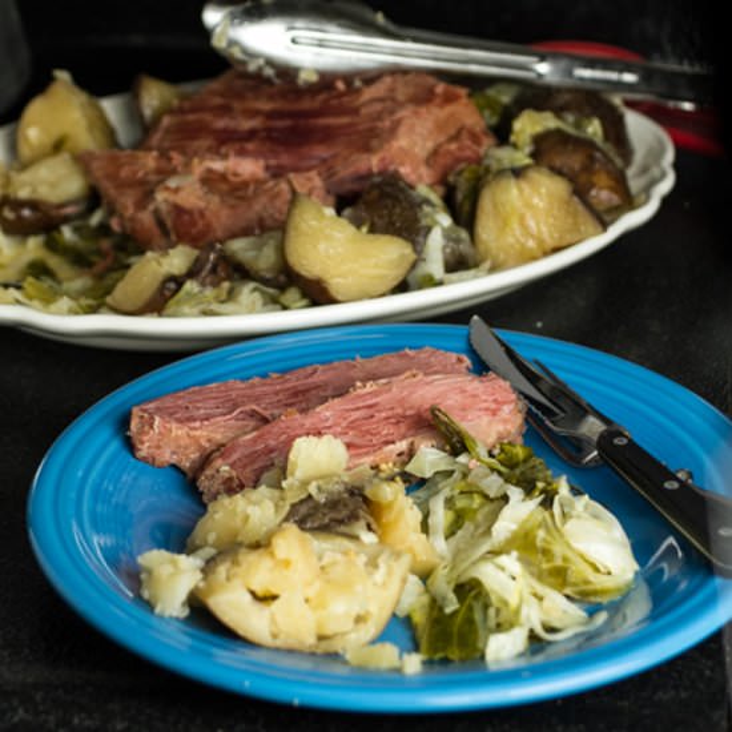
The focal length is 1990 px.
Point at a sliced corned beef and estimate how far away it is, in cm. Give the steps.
Pixel: (281, 153)
Opposite edges: (101, 193), (473, 109)
Apparent size = sqrt((473 - 101)^2 + (193 - 109)^2) = 381 px
Real size ≈ 19.3 cm
Depth = focal length * real size / apparent size = 1990 * 19.3 / 381 = 100.8 cm
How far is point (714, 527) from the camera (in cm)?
67.3
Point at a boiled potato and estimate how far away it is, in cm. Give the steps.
Pixel: (306, 590)
Opposite edges: (197, 592), (402, 587)
Apparent size = sqrt((402 - 197)^2 + (592 - 587)^2) = 205 px
Real size ≈ 6.7 cm
Depth = focal length * real size / apparent size = 1990 * 6.7 / 205 = 65.0 cm
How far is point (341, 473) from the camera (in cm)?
73.1
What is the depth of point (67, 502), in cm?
70.9
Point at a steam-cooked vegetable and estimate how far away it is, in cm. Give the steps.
Pixel: (509, 552)
Opposite edges: (439, 414), (559, 638)
Apparent size = sqrt((559 - 439)^2 + (638 - 414)^2) = 254 px
Real size ≈ 8.8 cm
Depth = focal length * real size / apparent size = 1990 * 8.8 / 254 = 68.9 cm
